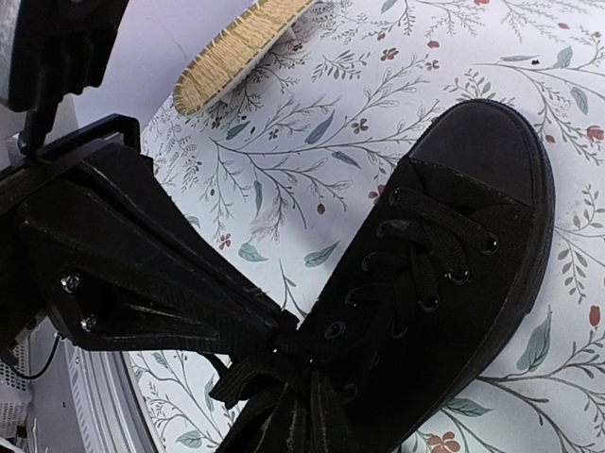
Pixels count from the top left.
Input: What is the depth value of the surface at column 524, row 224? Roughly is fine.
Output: 11cm
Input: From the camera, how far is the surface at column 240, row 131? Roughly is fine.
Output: 31cm
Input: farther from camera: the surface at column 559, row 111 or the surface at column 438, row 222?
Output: the surface at column 559, row 111
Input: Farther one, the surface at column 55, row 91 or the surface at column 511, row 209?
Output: the surface at column 511, row 209
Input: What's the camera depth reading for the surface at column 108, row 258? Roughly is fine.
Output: 7cm
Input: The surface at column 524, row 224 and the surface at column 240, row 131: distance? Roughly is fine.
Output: 27cm
